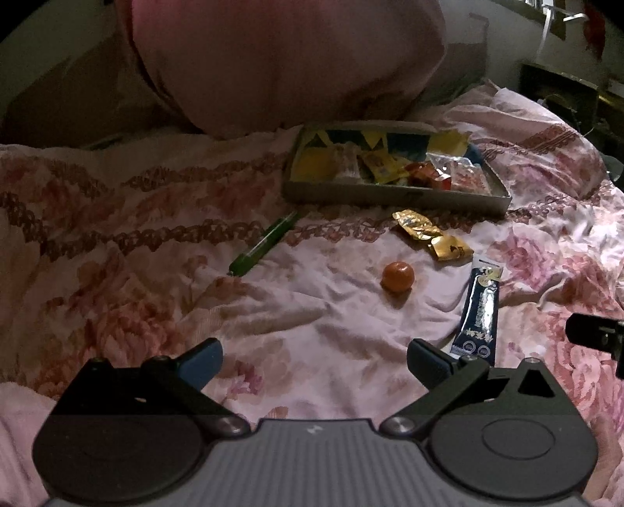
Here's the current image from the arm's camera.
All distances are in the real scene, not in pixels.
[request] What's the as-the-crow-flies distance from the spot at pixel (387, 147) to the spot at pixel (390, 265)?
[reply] 365 mm
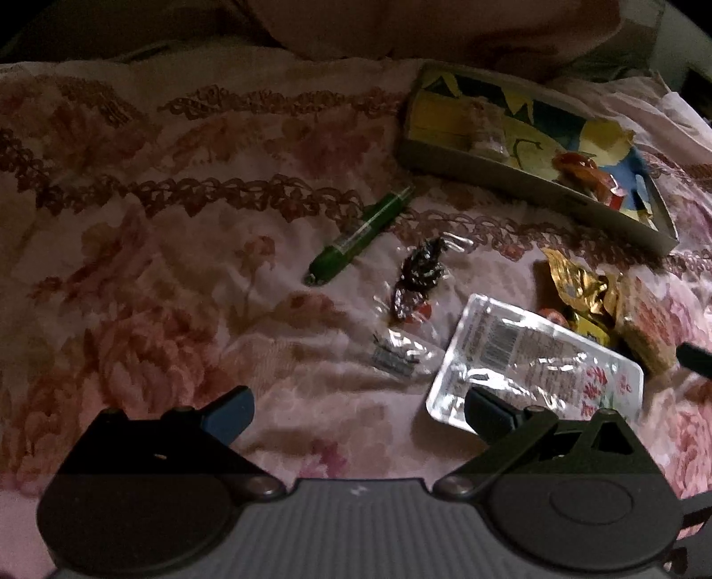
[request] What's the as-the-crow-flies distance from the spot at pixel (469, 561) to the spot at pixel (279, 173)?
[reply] 305 mm
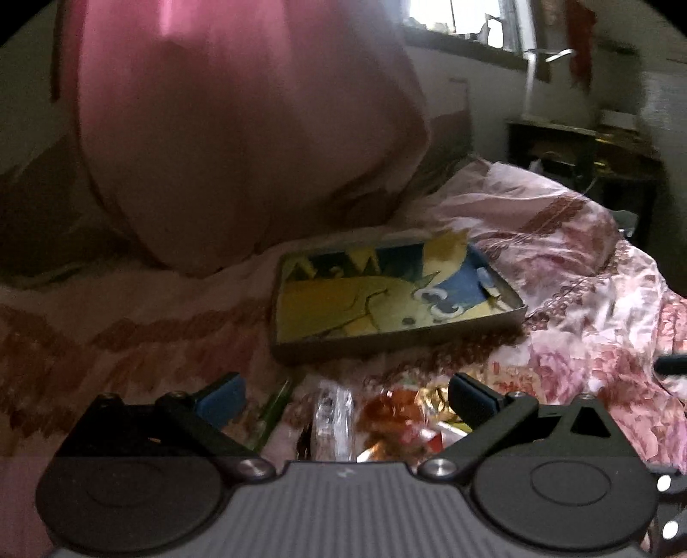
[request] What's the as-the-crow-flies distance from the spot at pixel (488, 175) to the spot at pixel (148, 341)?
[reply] 818 mm
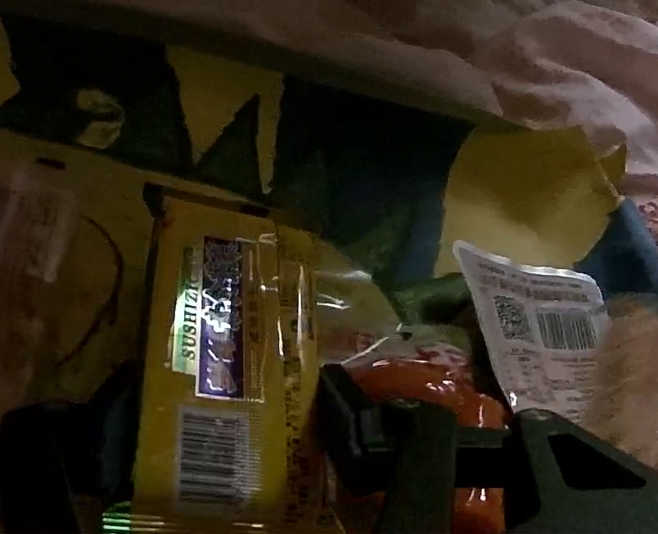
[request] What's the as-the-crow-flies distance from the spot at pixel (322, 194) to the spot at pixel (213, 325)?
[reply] 129 mm
